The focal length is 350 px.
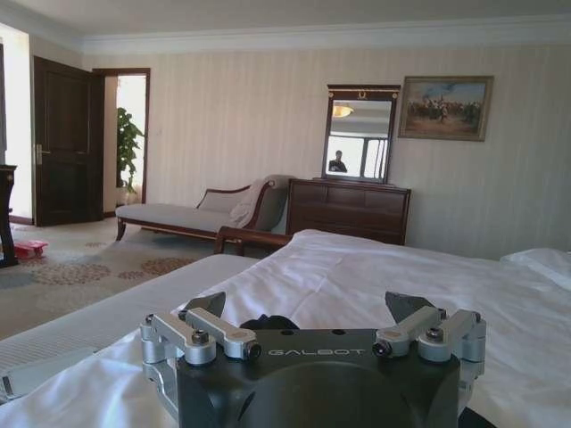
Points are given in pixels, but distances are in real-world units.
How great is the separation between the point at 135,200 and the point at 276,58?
287.3cm

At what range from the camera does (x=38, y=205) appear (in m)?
4.201

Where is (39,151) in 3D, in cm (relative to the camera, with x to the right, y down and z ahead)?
(-291.4, -79.2, 411.4)

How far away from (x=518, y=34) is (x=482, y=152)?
1084 millimetres

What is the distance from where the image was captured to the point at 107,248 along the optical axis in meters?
3.549

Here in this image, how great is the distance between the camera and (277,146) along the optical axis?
157.03 inches

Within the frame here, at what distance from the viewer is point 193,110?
425.9cm

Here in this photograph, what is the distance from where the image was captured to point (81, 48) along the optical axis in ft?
15.073

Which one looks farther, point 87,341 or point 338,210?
point 338,210

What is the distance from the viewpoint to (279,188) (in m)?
3.442

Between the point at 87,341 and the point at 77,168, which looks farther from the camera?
the point at 77,168

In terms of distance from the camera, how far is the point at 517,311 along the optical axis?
0.955m

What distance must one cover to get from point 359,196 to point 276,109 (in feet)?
4.788

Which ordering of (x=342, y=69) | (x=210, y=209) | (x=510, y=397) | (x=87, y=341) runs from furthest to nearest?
(x=210, y=209)
(x=342, y=69)
(x=87, y=341)
(x=510, y=397)

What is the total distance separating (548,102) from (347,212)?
2.058m

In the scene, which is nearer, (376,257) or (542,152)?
(376,257)

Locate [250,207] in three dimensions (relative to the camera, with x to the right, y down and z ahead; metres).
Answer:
(-0.360, -0.108, 3.465)

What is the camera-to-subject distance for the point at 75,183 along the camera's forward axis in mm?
4581

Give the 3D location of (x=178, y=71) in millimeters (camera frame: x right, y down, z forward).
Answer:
(-1315, -1786, 4264)

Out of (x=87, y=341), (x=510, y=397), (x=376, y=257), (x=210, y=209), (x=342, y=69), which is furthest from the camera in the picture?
(x=210, y=209)

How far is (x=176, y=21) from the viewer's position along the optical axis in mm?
3848

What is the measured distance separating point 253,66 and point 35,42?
256.7 cm

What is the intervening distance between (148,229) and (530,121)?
437.2cm
